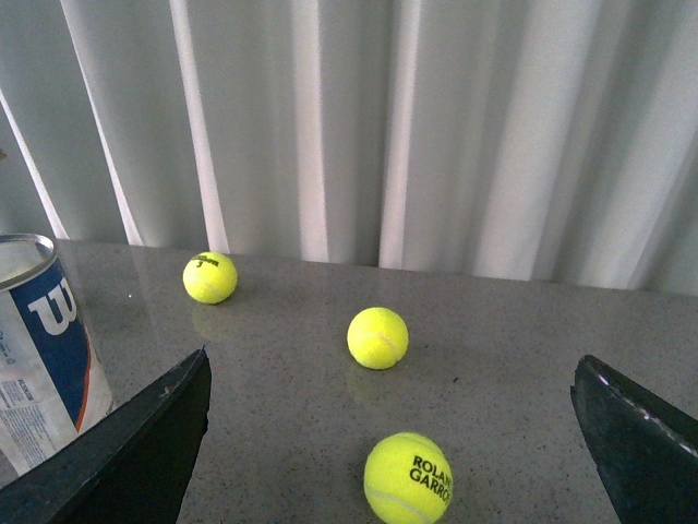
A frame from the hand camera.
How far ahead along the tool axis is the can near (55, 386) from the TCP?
4.3 inches.
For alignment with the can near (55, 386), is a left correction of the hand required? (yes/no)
Yes.
